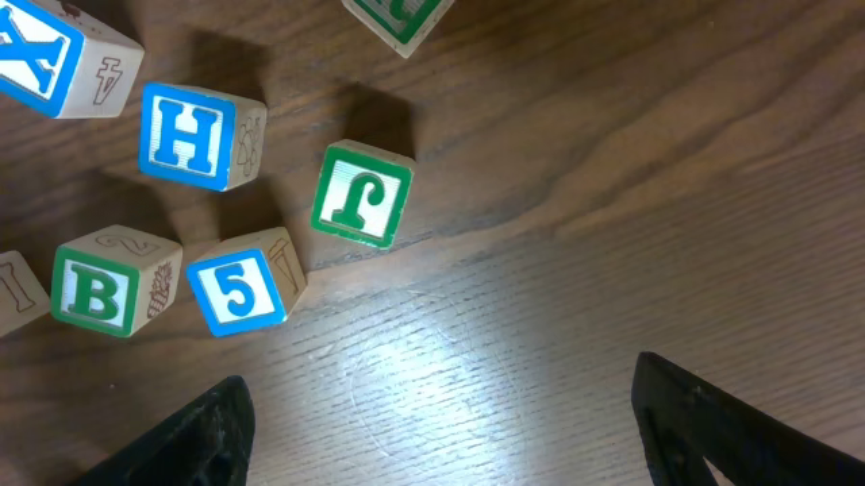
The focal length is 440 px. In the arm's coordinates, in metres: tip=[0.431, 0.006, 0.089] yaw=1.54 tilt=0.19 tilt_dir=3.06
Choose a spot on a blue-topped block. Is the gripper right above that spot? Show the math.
Blue-topped block: at (203, 123)
Spot straight below the gripper: (427, 267)
Error right in the picture ≈ -0.073 m
Error up in the picture ≈ 0.059 m
Picture right, in the arm's axes = (cos(yaw), sin(yaw)) = (cos(1.54), sin(1.54)) = (0.031, 1.000)
Picture up, in the arm's axes = (-sin(yaw), cos(yaw)) = (-1.000, 0.031)
Move = error right · picture right + error up · picture up = -0.073 · (0.031, 1.000) + 0.059 · (-1.000, 0.031) = (-0.061, -0.071) m
Goal = tip + move = (0.431, 0.006) + (-0.061, -0.071) = (0.370, -0.065) m
Distance to move = √((-0.061)² + (-0.071)²) = 0.094 m
Lined up (within 0.02 m)? 0.094 ≥ 0.02, so no
